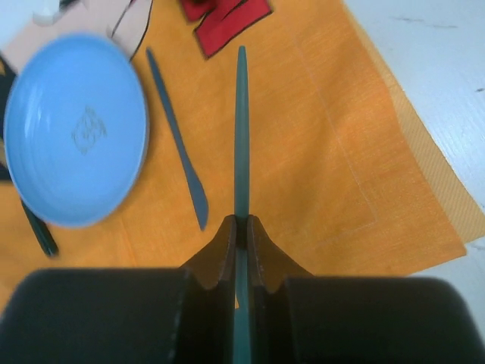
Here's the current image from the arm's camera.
Compute the depth of the spoon at [241, 129] in camera coordinates.
=> 14.4 cm
Compute the depth of the plate at [72, 129] in camera coordinates.
=> 33.2 cm
Compute the depth of the mat at [333, 152] in camera coordinates.
=> 23.5 cm
Compute the depth of the knife at [176, 140] in camera coordinates.
=> 28.6 cm
Compute the depth of the spot at [470, 96] in camera coordinates.
=> 20.7 cm
Compute the depth of the spot at [199, 100] in camera coordinates.
=> 27.8 cm
Who's closer to the camera, the spot at [15, 269] or the spot at [84, 328]?
=> the spot at [84, 328]
If I'm looking through this camera, how far away is the spot at [287, 121]?
=> 24.9 cm
